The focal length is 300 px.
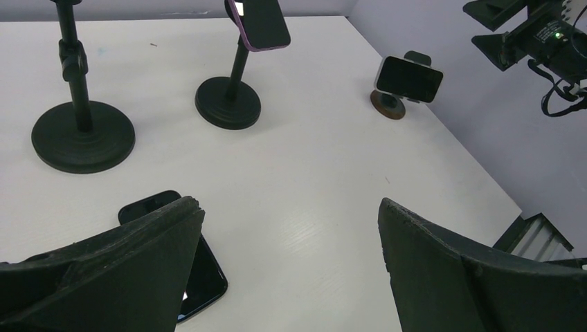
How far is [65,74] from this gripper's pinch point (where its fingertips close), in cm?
27.1

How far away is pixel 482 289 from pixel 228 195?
392mm

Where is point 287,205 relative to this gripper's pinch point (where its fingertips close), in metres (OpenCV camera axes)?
(-0.010, 0.039, 0.307)

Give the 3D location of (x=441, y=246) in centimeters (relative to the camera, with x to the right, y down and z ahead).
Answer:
(4.0, 2.2, 8.4)

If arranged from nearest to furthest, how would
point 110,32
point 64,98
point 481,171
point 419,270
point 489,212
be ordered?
1. point 419,270
2. point 64,98
3. point 110,32
4. point 489,212
5. point 481,171

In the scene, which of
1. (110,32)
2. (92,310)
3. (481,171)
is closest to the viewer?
(92,310)

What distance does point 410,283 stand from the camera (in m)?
0.103

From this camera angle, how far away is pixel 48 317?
0.201ft

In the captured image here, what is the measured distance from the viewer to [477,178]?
2.227 feet

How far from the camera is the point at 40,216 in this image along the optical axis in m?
0.331

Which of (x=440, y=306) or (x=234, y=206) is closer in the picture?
(x=440, y=306)

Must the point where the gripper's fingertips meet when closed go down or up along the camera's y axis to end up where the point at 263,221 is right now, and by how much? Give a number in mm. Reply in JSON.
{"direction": "down", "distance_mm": 58}

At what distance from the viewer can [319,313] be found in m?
0.385

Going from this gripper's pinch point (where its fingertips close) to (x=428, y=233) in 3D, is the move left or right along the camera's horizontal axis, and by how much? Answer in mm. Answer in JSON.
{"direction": "right", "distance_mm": 46}

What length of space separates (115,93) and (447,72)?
0.727m

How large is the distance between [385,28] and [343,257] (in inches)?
26.89

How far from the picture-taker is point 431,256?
0.087m

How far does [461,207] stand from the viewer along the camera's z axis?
23.69 inches

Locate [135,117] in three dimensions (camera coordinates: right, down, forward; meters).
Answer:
(-0.240, -0.077, 0.442)

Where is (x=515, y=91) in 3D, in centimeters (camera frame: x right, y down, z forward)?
(47.7, -17.0, 65.0)

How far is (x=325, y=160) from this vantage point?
53.6cm

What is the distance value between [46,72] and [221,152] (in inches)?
10.74

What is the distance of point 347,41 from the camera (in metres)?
0.798

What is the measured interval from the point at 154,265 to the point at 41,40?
542mm

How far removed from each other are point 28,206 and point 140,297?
34.6cm

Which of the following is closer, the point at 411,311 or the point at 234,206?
the point at 411,311

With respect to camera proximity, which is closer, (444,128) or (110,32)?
(110,32)
